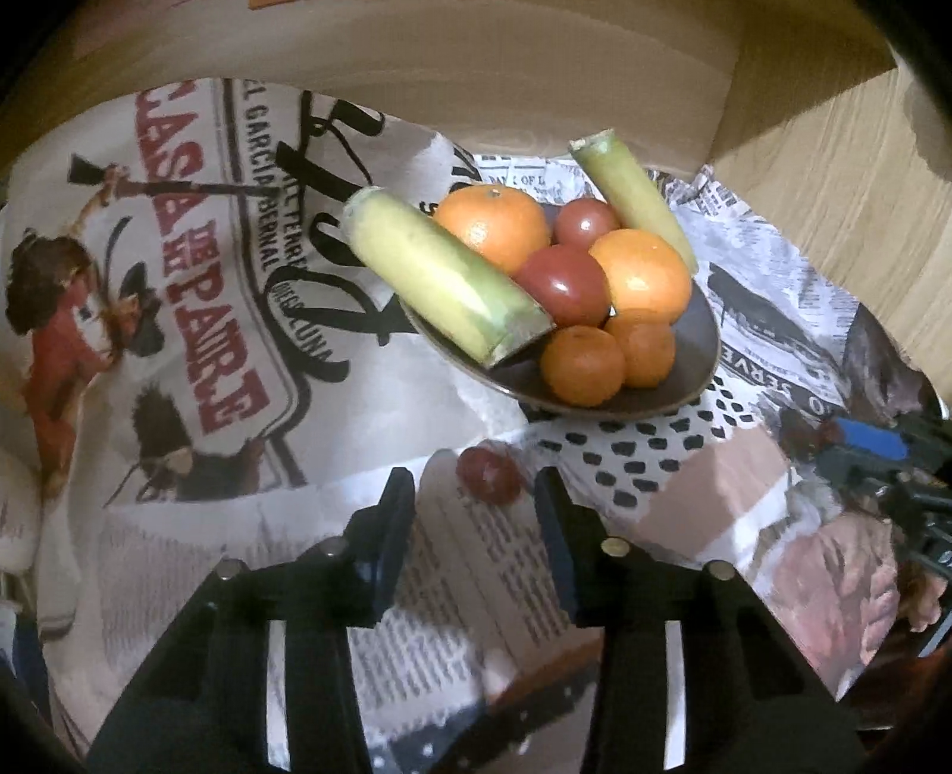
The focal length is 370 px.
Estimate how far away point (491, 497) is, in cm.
13.0
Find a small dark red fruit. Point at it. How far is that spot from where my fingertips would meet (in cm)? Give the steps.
Where the fingertips would meet: pixel (475, 479), depth: about 13.1 cm
Small dark red fruit: pixel (491, 477), depth: about 12.9 cm
Forward = object depth - fingertip depth = 12.9 - 13.1 = -0.2 cm
Right of the fingertips: about 0.6 cm
Down from the fingertips: about -0.1 cm
Total distance = sqrt(forward^2 + right^2 + down^2) = sqrt((-0.2)^2 + 0.6^2 + (-0.1)^2) = 0.6 cm
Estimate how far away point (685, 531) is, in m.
0.13
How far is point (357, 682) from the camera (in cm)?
8.1
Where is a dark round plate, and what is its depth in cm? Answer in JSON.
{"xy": [517, 377], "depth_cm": 15.2}
